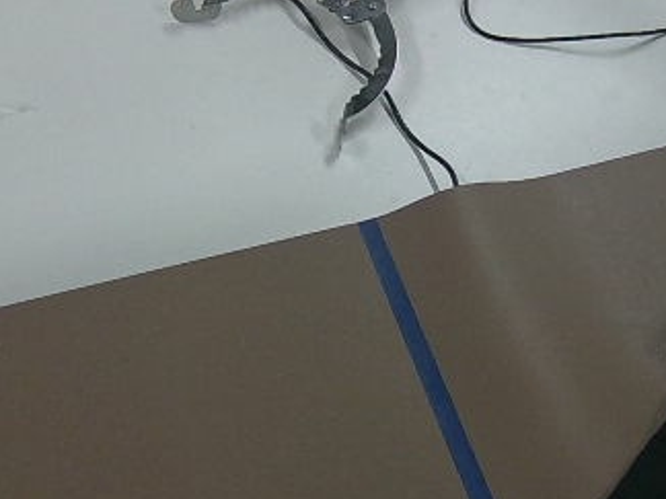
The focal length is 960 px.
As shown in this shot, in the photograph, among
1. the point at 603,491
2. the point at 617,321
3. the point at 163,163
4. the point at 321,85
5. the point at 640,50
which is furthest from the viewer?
the point at 640,50

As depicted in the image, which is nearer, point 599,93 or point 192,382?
point 192,382

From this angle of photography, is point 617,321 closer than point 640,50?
Yes

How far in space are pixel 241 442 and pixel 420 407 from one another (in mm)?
81

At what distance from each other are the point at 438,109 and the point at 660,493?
33.1 centimetres

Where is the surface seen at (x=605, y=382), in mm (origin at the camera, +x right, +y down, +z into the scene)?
(131, 64, 450)

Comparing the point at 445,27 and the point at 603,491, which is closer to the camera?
the point at 603,491

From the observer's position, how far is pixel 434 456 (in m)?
0.426

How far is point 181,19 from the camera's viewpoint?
2.253 ft

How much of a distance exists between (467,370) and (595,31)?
38.0cm

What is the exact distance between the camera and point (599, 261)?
0.484m

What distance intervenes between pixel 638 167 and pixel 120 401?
298mm

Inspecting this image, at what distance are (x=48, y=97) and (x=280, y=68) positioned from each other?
0.153 m

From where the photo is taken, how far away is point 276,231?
1.980ft

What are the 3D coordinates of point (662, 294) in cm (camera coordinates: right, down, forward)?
(16.9, 2.3, 47.8)

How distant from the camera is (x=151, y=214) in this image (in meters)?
0.602

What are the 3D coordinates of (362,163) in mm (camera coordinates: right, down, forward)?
(20, -58, 637)

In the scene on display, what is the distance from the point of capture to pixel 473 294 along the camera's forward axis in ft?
1.535

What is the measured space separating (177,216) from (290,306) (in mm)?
170

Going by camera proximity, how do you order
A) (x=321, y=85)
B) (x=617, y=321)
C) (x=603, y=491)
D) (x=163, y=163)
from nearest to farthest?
(x=603, y=491)
(x=617, y=321)
(x=163, y=163)
(x=321, y=85)

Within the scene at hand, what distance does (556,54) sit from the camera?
0.705 m

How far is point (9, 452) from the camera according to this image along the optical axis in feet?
1.360

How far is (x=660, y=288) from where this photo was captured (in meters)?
0.479
